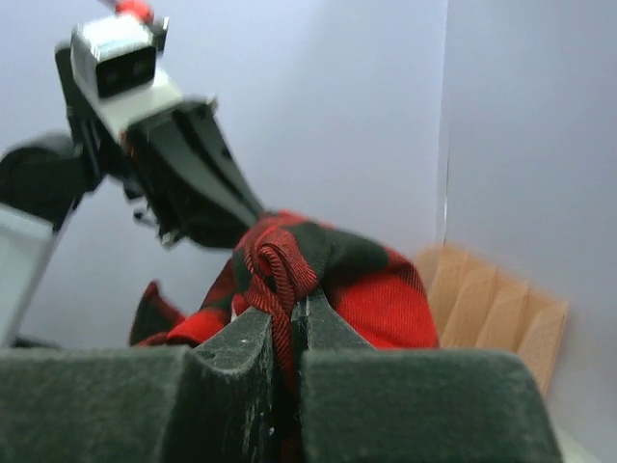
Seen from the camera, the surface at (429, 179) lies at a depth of nine hundred five millimetres.
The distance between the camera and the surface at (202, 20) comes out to six hundred twenty millimetres.
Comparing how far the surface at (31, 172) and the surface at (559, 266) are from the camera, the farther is the surface at (559, 266).
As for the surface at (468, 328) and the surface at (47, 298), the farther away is the surface at (468, 328).
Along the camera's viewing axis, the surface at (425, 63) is eight hundred five millimetres out.
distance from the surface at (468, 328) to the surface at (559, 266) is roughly two hundred thirty-eight millimetres
